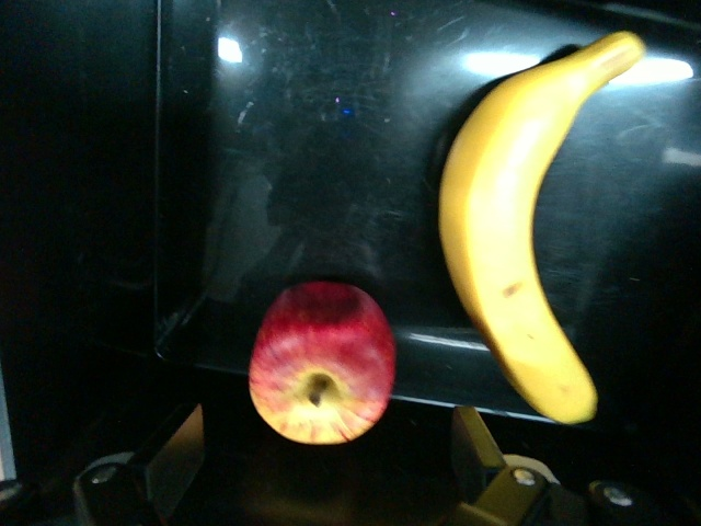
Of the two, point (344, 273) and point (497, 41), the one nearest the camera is point (497, 41).
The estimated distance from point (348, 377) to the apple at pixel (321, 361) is 13 mm.
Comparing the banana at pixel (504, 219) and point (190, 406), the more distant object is the banana at pixel (504, 219).
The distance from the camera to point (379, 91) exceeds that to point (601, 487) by 91 mm.
